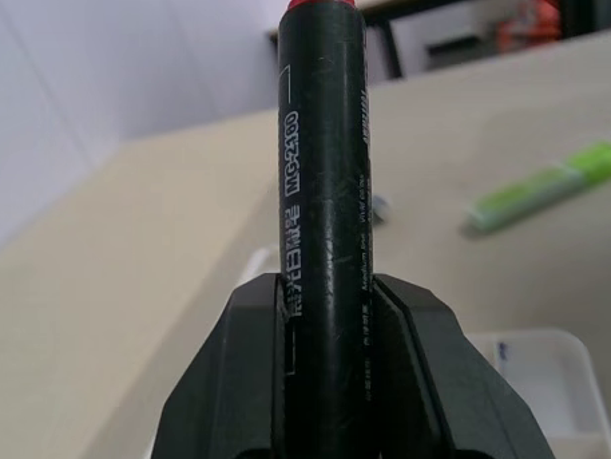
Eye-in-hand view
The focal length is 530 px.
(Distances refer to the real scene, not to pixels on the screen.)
[INFO] pixel (x=451, y=237)–pixel (x=502, y=400) distance: 12.5 inches
[INFO] nearest to cam (pixel (x=603, y=151)|pixel (x=349, y=299)): pixel (x=349, y=299)
[INFO] distance camera to pixel (x=494, y=411): 2.5 inches
[INFO] farther item, pixel (x=348, y=157) vs pixel (x=502, y=400): pixel (x=348, y=157)
[INFO] distant one of pixel (x=451, y=237), pixel (x=348, y=179): pixel (x=451, y=237)
